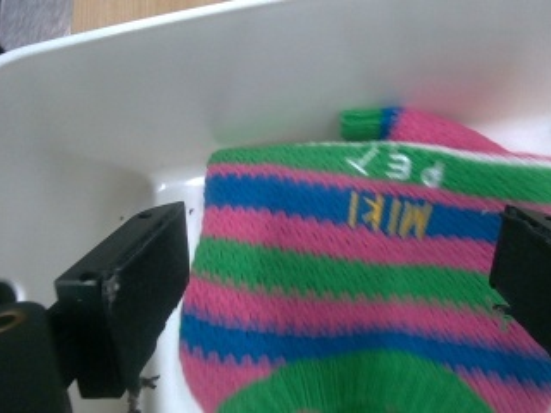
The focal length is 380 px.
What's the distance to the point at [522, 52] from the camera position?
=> The camera sees the point at [522, 52] at a depth of 0.137 meters.
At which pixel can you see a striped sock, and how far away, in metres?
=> [369, 284], 0.147 meters
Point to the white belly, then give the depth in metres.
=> There isn't a white belly in this view.
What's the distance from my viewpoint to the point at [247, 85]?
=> Relative to the camera, the point at [247, 85] sits at a depth of 0.146 meters.
